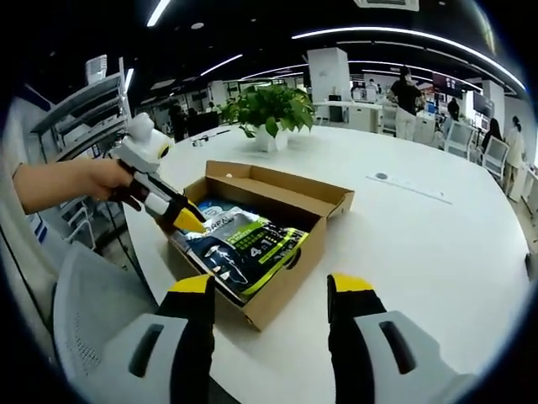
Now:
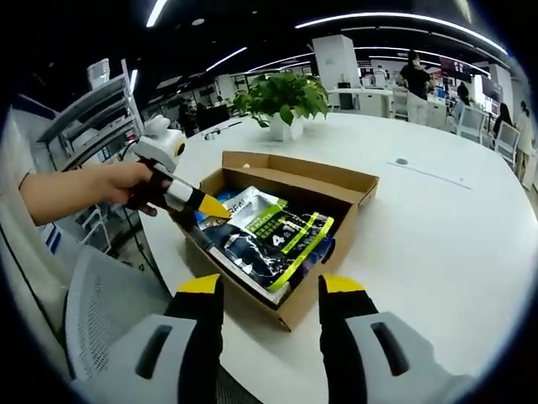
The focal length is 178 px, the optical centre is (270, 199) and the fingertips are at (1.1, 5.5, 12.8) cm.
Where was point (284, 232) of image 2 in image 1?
[262, 245]
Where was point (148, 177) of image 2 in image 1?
[128, 181]
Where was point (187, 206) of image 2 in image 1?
[169, 210]
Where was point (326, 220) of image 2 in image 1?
[302, 235]
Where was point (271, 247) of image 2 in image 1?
[249, 257]
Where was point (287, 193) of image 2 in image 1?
[263, 204]
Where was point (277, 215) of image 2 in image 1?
[257, 231]
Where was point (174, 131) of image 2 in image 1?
[159, 135]
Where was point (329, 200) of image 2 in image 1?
[302, 213]
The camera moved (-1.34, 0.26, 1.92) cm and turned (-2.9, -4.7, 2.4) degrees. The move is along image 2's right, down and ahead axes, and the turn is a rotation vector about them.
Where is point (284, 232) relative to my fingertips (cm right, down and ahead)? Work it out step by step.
Match in image 1: (262, 245)
Lens distortion: small
Without the rotation = (262, 245) rotated by (2.9, 4.7, -2.4) degrees = (278, 235)
Parallax in x = 278 − 284 = -6 px, too small to triangulate
Depth ≈ 21.5 cm
Right of the camera ≈ 1.8 cm
Down from the camera ≈ 4.1 cm
From the fingertips = (right, down, depth) − fingertips = (1.8, 4.1, 21.5) − (1.1, 5.5, 12.8) = (0.7, -1.4, 8.7) cm
Between the fingers? no
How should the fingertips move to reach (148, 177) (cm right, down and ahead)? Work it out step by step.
Match in image 1: (128, 181)
Lens distortion: too large to triangulate
Depth ≈ 20.9 cm
Right of the camera ≈ -17.4 cm
Down from the camera ≈ -3.1 cm
From the fingertips = (right, down, depth) − fingertips = (-17.4, -3.1, 20.9) − (1.1, 5.5, 12.8) = (-18.5, -8.6, 8.1) cm
Between the fingers? no
